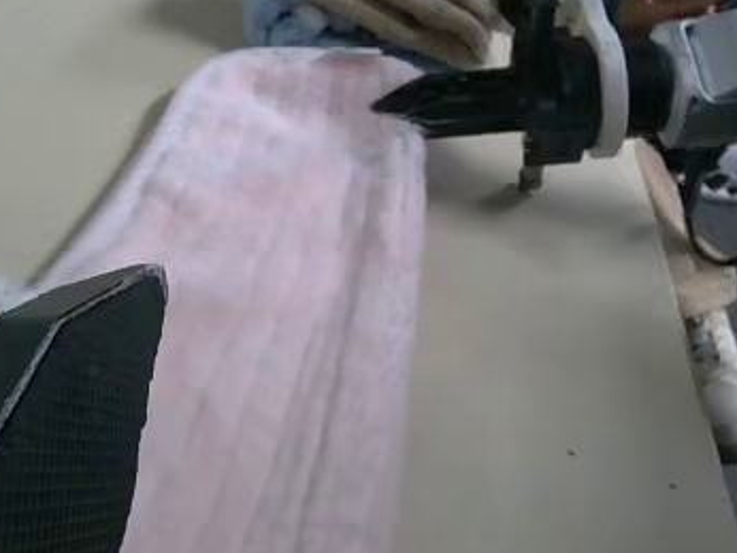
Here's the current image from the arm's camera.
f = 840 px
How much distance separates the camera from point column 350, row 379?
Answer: 26.5cm
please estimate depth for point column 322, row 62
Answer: 43.0cm
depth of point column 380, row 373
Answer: 27.2cm
